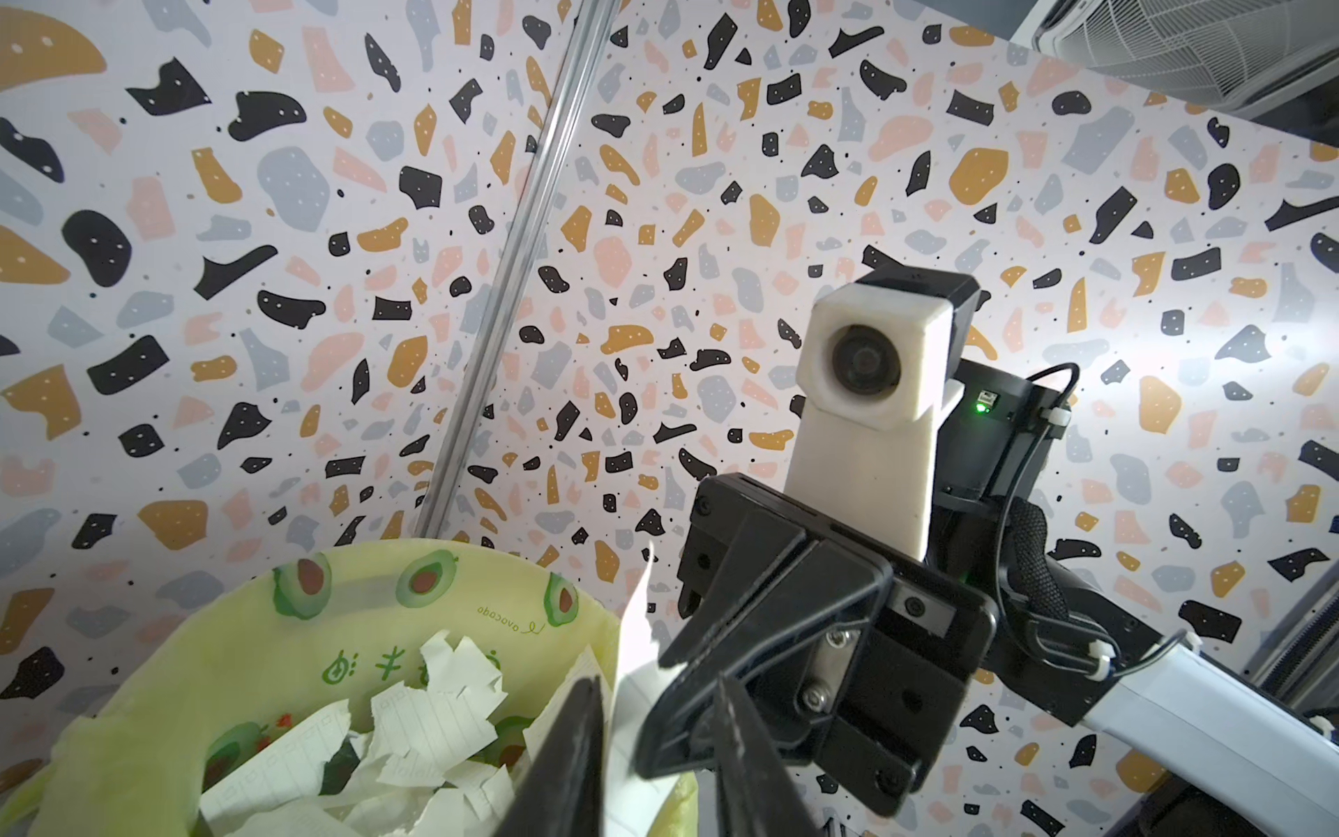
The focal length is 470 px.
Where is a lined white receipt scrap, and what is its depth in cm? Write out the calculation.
Position in the image: (281, 774)
Edge pixels: (267, 748), (302, 797)
Span in pixels = √((302 − 267)² + (797 − 748)²) = 60 px
Real span ≈ 3.6 cm
Distance from the camera = focal length × real span ÷ span in pixels = 470 × 3.6 ÷ 60 = 28.2 cm
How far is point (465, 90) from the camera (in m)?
0.481
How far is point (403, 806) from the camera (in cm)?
27.2
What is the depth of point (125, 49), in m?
0.271
